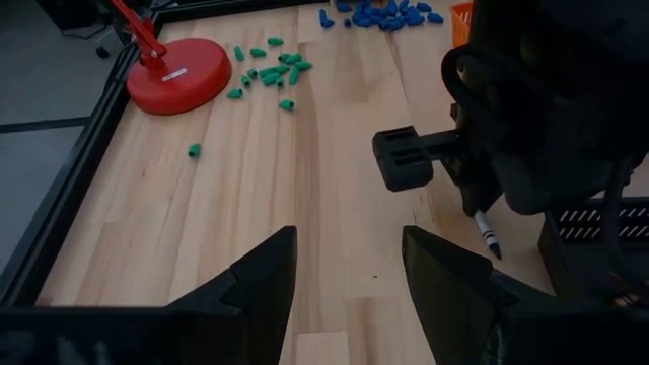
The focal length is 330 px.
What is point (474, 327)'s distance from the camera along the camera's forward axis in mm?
67

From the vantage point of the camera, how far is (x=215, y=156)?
1.284 feet

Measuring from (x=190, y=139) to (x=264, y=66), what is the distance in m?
0.158

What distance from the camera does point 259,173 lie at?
14.54 inches

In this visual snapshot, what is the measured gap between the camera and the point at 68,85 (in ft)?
6.666

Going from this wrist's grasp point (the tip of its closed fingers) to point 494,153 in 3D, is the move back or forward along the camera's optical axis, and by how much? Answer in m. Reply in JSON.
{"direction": "forward", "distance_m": 0.101}

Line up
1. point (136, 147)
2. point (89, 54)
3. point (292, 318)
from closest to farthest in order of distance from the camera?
point (292, 318) < point (136, 147) < point (89, 54)

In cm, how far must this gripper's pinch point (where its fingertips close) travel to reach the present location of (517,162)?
13.8

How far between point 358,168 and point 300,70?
0.640 ft

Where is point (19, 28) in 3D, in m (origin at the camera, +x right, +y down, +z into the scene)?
(-2.367, -1.208, 2.518)

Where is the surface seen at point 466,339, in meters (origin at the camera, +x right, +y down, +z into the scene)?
(0.030, 0.033, 0.070)

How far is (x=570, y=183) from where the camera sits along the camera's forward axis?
0.179 m

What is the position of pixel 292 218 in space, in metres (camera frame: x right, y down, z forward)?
(-0.034, 0.033, 0.333)

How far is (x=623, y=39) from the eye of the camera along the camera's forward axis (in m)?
0.119

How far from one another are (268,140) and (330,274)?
184 mm

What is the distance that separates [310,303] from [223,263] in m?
0.094

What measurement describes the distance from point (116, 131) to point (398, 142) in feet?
1.268

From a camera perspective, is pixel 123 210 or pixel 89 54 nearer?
pixel 123 210

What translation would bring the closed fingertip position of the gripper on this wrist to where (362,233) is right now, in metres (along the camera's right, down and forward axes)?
(0.024, 0.027, 0.206)

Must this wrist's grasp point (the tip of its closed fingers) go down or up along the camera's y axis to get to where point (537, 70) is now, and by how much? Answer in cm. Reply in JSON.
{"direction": "up", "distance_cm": 7.4}

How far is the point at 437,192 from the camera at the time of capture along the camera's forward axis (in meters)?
0.332

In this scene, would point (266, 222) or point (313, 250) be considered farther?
point (266, 222)

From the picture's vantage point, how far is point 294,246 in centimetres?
9.5

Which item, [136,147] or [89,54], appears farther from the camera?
[89,54]

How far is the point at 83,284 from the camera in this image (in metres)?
0.315

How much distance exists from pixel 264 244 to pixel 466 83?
7.27 inches

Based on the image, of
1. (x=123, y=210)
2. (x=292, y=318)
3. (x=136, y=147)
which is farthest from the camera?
(x=136, y=147)
